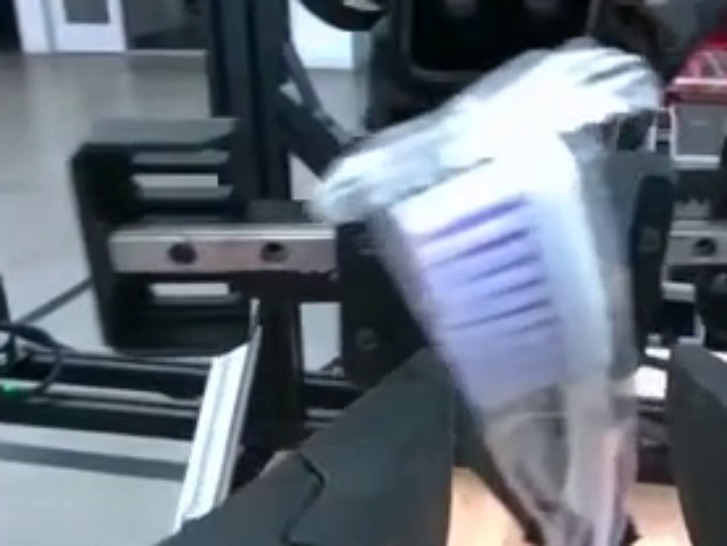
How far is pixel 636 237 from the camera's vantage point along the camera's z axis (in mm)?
175

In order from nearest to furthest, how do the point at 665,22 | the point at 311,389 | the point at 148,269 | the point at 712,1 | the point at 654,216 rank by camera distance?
the point at 654,216, the point at 148,269, the point at 665,22, the point at 712,1, the point at 311,389

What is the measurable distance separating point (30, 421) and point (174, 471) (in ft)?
4.886

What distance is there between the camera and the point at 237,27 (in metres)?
0.477

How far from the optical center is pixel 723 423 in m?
0.082

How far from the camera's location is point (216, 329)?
22.1cm

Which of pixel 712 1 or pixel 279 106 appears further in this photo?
pixel 279 106

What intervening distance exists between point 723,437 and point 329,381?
1.753 ft

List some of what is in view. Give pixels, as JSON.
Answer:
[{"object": "wrapped brush", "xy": [510, 271]}]

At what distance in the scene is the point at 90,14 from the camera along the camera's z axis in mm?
5626

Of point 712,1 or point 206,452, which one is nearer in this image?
point 712,1

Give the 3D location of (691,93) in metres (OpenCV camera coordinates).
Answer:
(0.782, -0.429, 1.920)

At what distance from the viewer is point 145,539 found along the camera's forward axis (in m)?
1.833

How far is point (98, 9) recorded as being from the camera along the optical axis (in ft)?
18.416

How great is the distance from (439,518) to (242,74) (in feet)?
1.393

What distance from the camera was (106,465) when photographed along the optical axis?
211.2 centimetres

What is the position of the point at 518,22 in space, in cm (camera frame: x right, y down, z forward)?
(3.5, -5.7, 18.7)

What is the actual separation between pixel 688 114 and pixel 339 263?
6.549 ft
